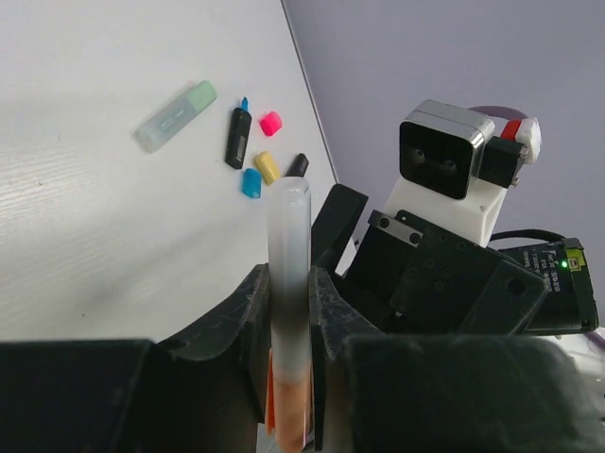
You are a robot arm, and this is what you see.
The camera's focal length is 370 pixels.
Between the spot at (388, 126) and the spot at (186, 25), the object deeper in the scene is the spot at (388, 126).
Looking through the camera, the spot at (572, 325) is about 21.8 cm away.
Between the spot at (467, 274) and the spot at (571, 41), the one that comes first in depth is the spot at (467, 274).
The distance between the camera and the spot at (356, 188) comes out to 73.2 cm.
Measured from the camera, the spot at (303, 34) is 67.7 cm away.
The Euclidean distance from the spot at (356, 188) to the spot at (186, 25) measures 42.4 cm.
